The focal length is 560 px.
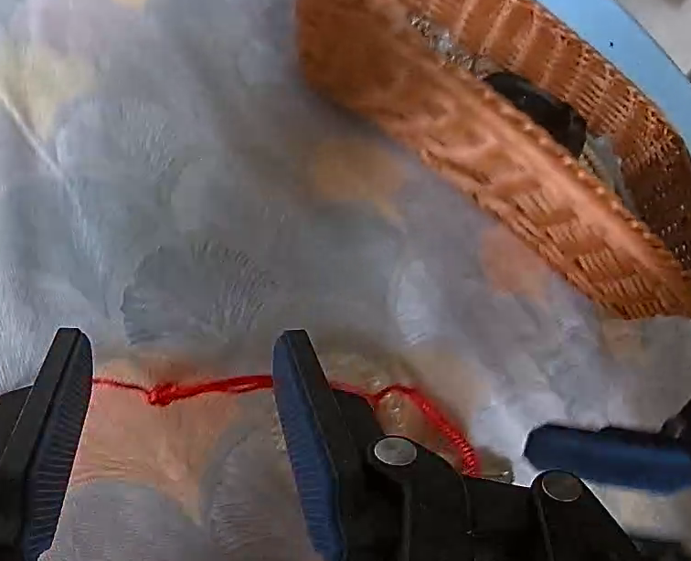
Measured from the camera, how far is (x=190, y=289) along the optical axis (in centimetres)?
17.7

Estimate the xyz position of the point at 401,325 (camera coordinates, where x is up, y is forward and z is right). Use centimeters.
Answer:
(-1.8, 21.8, 2.2)

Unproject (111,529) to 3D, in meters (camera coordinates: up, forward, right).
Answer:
(-0.068, 0.131, -0.057)

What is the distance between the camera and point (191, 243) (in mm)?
186

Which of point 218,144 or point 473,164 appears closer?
point 218,144

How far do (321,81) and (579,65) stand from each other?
0.694 ft

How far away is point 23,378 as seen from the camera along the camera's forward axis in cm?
13.5

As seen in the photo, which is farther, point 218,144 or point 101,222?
point 218,144

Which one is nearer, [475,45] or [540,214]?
[540,214]

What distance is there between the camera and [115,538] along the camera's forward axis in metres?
0.130

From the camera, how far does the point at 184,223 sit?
18.8 centimetres

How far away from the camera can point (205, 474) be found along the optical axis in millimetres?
152

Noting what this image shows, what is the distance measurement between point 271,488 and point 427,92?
0.161 m

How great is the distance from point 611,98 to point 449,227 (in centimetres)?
20.2

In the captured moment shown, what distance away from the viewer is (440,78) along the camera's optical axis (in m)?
0.203

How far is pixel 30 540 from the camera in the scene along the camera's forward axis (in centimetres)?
6.4

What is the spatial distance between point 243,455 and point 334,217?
0.343 ft

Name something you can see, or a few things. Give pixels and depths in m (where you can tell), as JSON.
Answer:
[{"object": "red cord necklace", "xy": [180, 392]}, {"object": "wicker basket", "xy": [381, 27], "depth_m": 0.198}, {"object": "blue chair", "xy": [645, 66], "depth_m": 0.505}]
